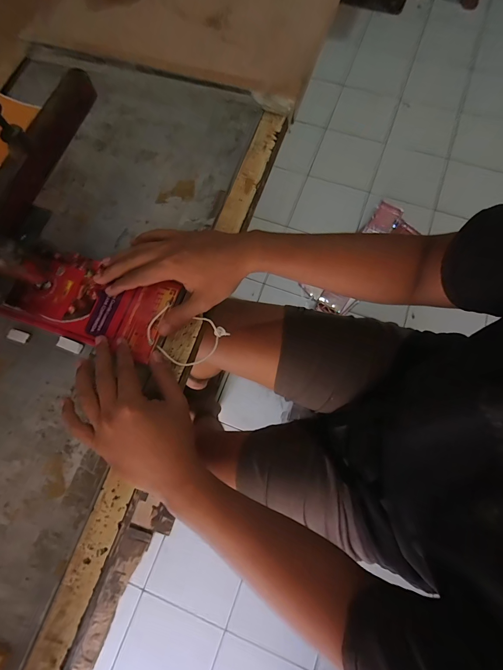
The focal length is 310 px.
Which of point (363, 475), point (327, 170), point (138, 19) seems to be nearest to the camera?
point (363, 475)

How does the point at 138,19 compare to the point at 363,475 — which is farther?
the point at 138,19

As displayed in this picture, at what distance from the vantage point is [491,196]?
5.369 ft

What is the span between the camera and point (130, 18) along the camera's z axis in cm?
52.2

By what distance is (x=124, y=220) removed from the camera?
0.421 meters

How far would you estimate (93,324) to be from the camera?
0.382 meters

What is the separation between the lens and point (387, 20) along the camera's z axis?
1867 millimetres

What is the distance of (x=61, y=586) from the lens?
31.1 centimetres

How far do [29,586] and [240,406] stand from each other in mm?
944

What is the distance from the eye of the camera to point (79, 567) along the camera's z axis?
1.041ft

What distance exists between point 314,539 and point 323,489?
0.159 m

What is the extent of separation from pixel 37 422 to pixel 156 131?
0.424 meters

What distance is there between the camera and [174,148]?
451mm

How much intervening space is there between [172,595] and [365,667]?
1.079m

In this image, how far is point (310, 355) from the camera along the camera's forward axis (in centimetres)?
49.6

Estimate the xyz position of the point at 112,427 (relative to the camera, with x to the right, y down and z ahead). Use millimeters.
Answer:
(-133, 89, 302)

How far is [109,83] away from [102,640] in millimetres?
1548

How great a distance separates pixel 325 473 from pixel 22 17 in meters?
0.928

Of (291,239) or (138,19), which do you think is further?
(138,19)

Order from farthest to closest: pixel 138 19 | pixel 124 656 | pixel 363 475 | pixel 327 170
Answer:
pixel 327 170 > pixel 124 656 > pixel 138 19 > pixel 363 475

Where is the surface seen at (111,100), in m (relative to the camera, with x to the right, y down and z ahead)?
(-0.213, -0.357, 0.478)

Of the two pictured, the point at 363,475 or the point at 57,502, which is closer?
the point at 57,502

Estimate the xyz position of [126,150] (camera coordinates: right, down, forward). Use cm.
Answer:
(-18.0, -26.6, 45.2)
